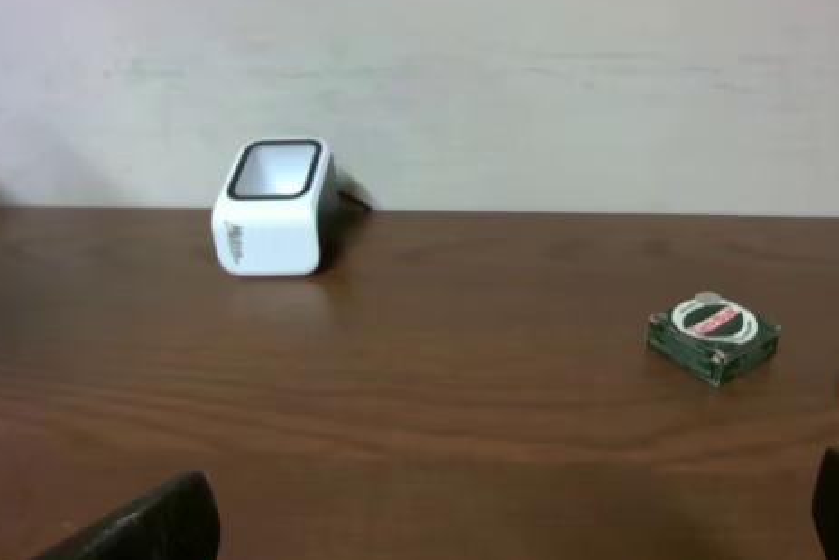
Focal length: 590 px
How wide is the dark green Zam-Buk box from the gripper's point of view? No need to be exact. 0.07 metres
